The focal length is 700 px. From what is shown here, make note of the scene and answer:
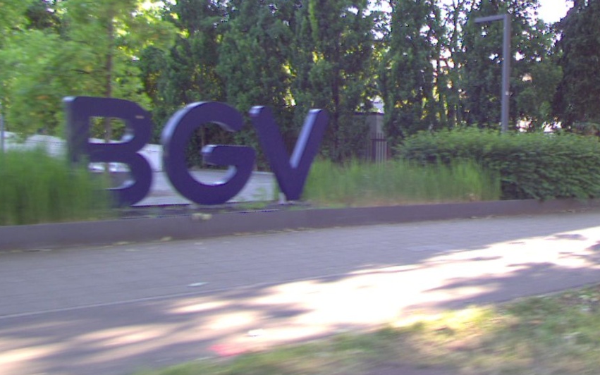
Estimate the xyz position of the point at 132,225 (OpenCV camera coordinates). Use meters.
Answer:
(-2.14, 0.47, 9.34)

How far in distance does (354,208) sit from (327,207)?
0.55 m

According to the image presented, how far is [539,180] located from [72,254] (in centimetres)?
970

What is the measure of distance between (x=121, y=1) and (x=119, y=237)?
2.84 m

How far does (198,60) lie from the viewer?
32.8 metres

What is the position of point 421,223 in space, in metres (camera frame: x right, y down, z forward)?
(2.04, 0.58, 11.49)

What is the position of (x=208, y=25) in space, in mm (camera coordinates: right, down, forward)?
(-4197, -7324, 33156)

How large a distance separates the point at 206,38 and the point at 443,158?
22.5 meters

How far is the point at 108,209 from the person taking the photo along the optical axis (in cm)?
937

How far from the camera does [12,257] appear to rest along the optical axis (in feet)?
25.9

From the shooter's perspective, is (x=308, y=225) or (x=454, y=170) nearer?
(x=308, y=225)

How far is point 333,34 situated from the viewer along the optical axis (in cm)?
2788

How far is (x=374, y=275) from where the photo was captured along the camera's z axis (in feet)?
23.2

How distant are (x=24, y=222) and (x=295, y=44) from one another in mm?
20886

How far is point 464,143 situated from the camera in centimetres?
1461

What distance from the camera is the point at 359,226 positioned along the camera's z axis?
1101 cm

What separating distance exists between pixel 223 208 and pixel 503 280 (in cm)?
508

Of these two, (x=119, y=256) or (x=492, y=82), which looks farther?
(x=492, y=82)

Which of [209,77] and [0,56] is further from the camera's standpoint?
[209,77]

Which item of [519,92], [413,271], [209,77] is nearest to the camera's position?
[413,271]

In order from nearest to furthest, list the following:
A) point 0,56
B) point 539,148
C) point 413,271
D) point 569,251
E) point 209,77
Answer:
point 413,271, point 569,251, point 539,148, point 0,56, point 209,77

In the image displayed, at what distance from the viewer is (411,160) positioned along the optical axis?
521 inches

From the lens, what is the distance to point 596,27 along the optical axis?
25.3 meters
